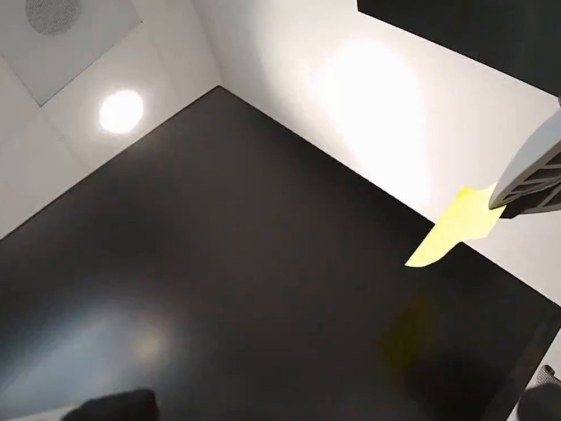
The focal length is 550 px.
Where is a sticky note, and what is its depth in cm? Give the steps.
Position in the image: (467, 217)
Endpoints: (437, 260), (492, 187)
Size in pixels = sqrt((492 - 437)^2 + (260 - 187)^2) = 91 px
Real size ≈ 5.1 cm
Depth = focal length * real size / size in pixels = 550 * 5.1 / 91 = 30.8 cm
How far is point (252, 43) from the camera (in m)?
2.428
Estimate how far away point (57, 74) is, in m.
2.122
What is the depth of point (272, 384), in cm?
35.1
